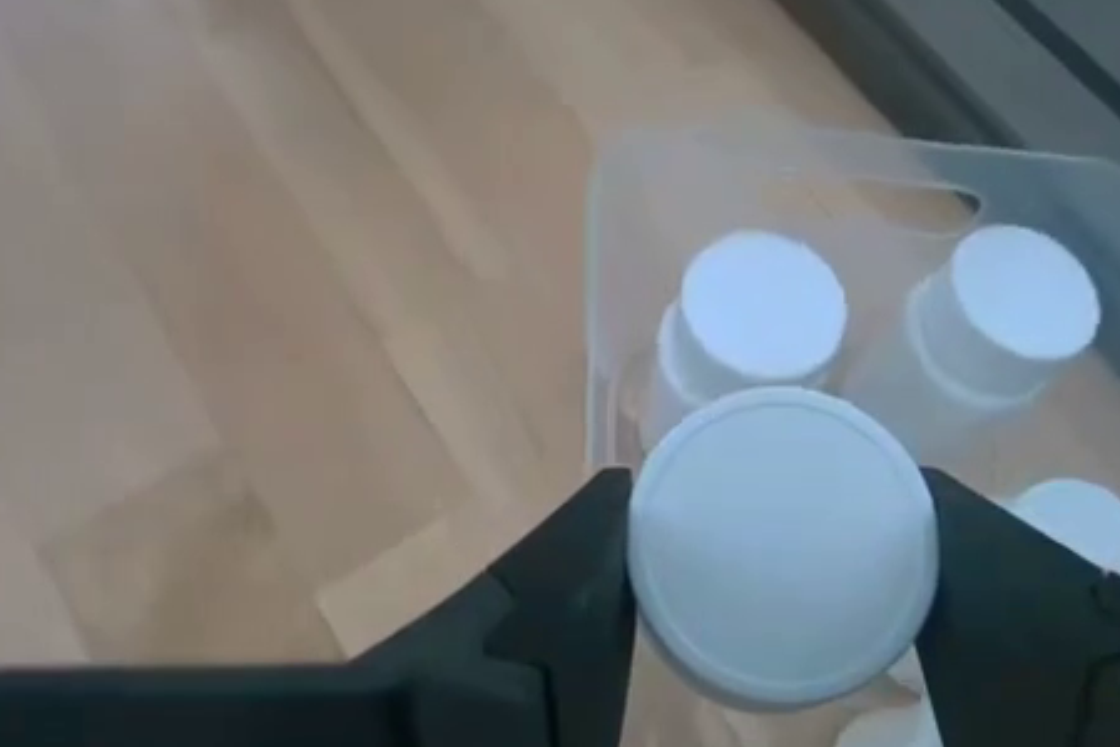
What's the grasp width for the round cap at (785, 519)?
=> 0.033 meters
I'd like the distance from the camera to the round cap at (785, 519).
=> 0.088 meters
